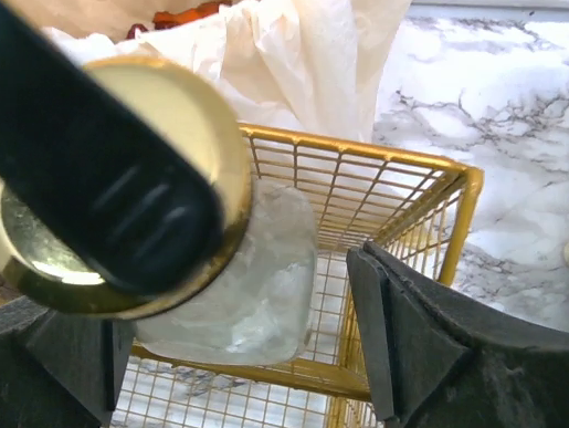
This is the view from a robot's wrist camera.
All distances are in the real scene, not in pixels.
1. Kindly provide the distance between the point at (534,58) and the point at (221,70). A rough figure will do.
Around 368 mm, point to point.
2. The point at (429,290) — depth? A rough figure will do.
I'd estimate 99 mm.
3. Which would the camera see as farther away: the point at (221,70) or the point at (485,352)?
The point at (221,70) is the more distant one.
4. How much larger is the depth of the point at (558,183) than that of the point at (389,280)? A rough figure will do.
It's 250 mm farther away.
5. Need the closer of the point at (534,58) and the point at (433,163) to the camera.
The closer one is the point at (433,163).
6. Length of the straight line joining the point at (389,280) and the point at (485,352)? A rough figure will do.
Best guess: 47 mm.
